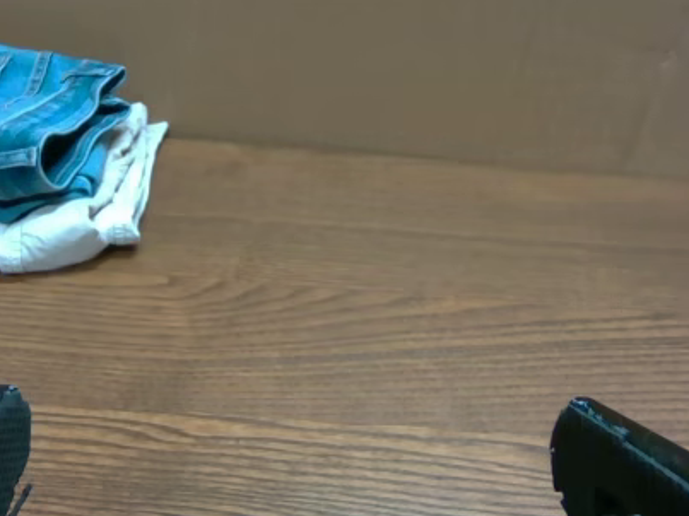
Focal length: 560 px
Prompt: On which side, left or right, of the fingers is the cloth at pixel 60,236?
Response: left

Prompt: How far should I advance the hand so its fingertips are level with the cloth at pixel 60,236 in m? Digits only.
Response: 0.26

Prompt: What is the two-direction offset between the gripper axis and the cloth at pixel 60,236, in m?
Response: left by 0.16, then down by 0.10

